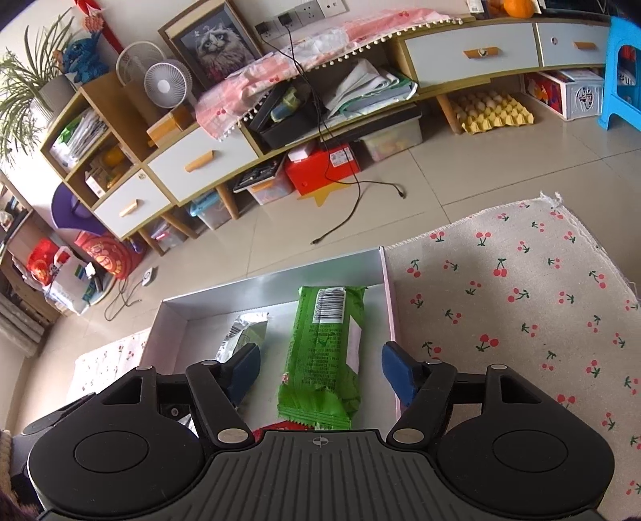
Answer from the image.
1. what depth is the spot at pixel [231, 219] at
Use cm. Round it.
114 cm, roughly.
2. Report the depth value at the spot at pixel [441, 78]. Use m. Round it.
Close to 0.70 m.
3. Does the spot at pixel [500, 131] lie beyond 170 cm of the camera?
no
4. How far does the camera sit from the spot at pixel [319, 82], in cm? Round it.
Depth: 83 cm.
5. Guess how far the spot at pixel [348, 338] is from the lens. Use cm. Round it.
20 cm from the camera.
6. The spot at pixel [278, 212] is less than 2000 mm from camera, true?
yes
